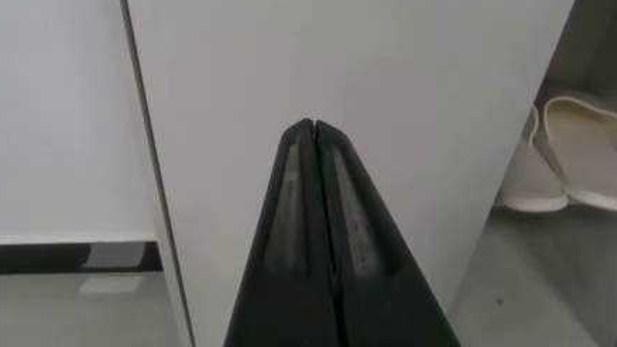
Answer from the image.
Prompt: Please tell me whether pixel (424,137) or pixel (239,44) is farther from the camera. Tell me briefly.
Response: Pixel (424,137) lies farther out.

Prompt: If I'm looking through this camera, how far away is pixel (117,241)? Report lengths in centimeters. Tell me briefly.
Response: Around 70.9cm.

Prompt: How far into the scene is pixel (610,241), counting from the camera? Report lengths in centimeters. Tell me briefly.
Response: Somewhere near 56.3cm.

Prompt: When you look at this picture and think about how far things are from the camera, which would you say is nearer, pixel (569,208) or pixel (222,38)? Tell me briefly.
Response: It looks like pixel (222,38) is nearer.

Prompt: Depth of pixel (140,309) from the viewer? Report lengths in centimeters. Tell me briefly.
Response: Estimated at 69.2cm.

